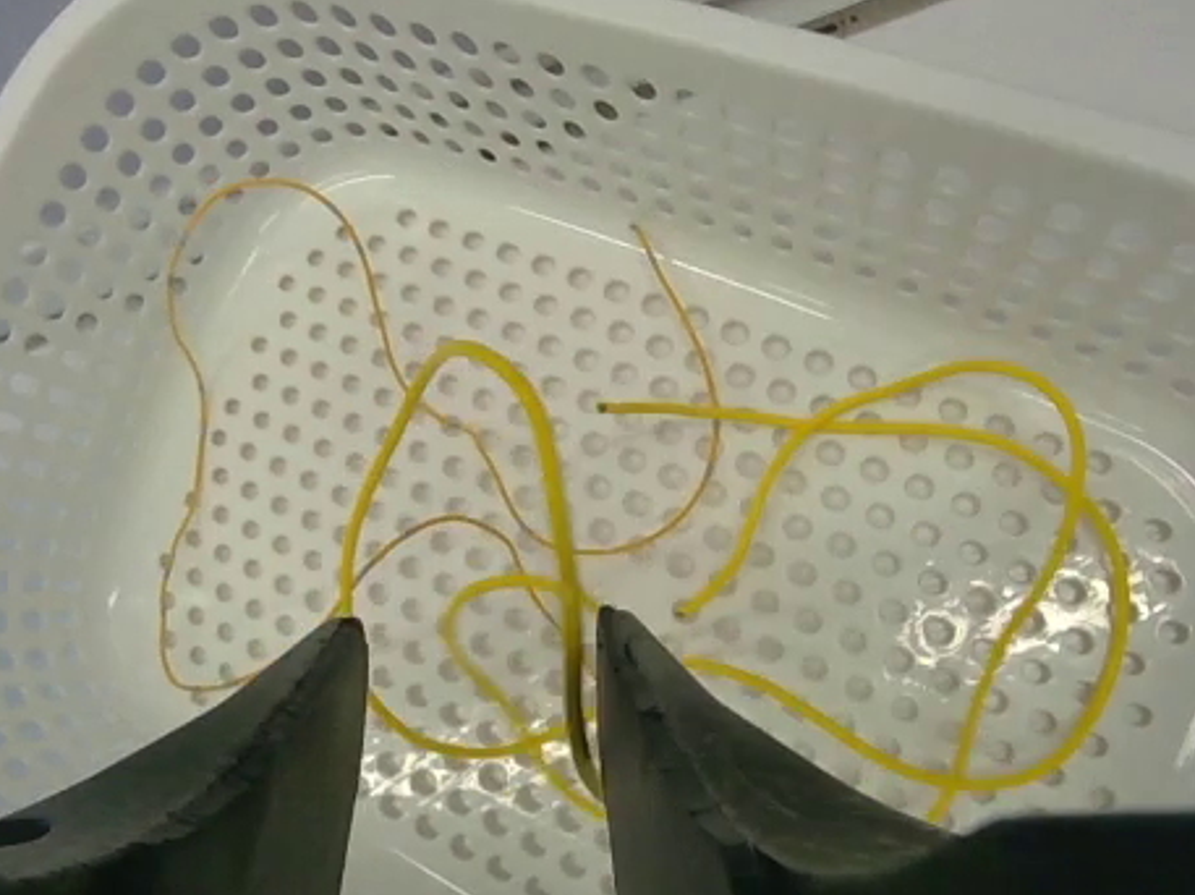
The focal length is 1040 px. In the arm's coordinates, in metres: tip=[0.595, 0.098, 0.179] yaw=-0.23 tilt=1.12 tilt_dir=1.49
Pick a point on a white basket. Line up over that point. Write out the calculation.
White basket: at (861, 215)
Where the gripper would land: (652, 681)
Offset right in the image ~ 0.061 m
Offset up in the image ~ 0.103 m
Image right, in the arm's axes = (cos(yaw), sin(yaw)) = (cos(-0.23), sin(-0.23)) = (0.974, -0.228)
Image up, in the arm's axes = (-sin(yaw), cos(yaw)) = (0.228, 0.974)
Move = offset right * image right + offset up * image up = 0.061 * (0.974, -0.228) + 0.103 * (0.228, 0.974) = (0.083, 0.086) m
Target = tip + move = (0.595, 0.098) + (0.083, 0.086) = (0.678, 0.184) m
Length of the move = sqrt(0.083**2 + 0.086**2) = 0.120 m
Lined up to begin with (within 0.02 m)? 0.120 >= 0.02, so no
